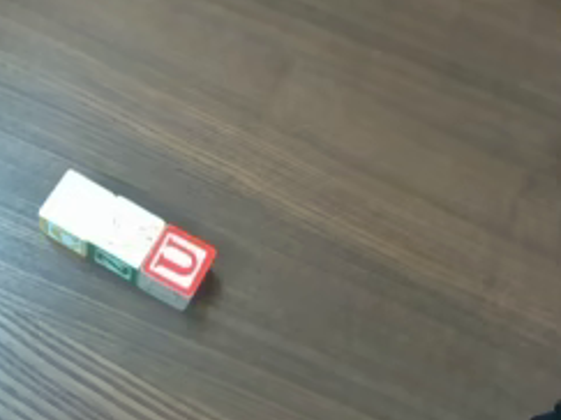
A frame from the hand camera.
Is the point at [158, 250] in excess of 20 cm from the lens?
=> Yes
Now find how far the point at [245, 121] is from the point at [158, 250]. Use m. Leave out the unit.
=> 0.113
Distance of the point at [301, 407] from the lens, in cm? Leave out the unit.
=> 40.3
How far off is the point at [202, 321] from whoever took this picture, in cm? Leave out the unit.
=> 40.6
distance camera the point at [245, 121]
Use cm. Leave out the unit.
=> 45.7
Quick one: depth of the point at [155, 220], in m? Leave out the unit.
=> 0.389
